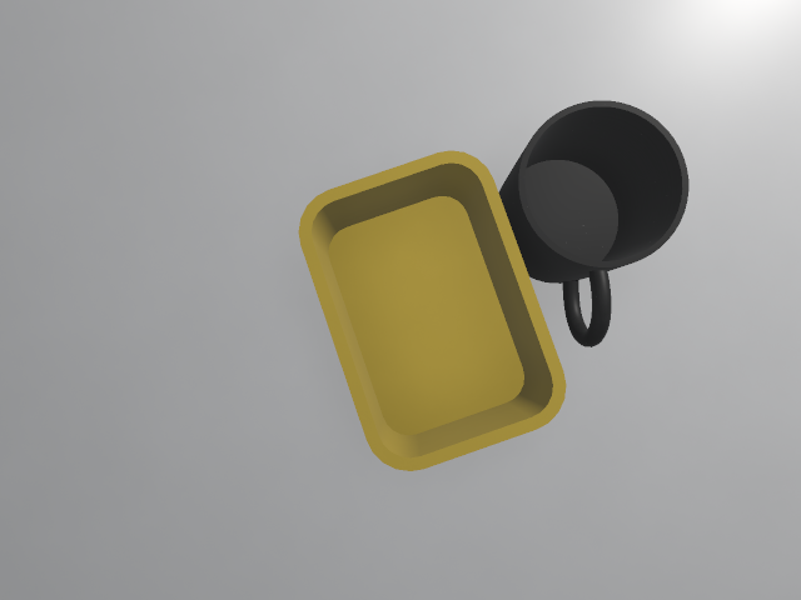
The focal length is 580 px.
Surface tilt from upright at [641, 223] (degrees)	0
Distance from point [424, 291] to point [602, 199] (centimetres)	13.5
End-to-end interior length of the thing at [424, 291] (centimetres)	14.4
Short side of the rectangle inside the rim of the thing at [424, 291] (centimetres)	9.7
